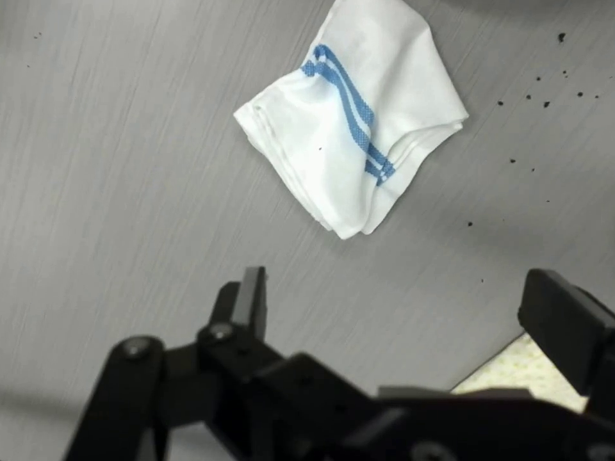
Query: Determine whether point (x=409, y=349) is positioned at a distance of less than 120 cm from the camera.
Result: Yes
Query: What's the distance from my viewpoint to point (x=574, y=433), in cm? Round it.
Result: 8
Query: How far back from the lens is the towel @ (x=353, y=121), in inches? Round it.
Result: 15
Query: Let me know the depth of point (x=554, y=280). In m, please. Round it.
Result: 0.15
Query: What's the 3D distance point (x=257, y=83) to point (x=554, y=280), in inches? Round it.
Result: 11
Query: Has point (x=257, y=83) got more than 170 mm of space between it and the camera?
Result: Yes
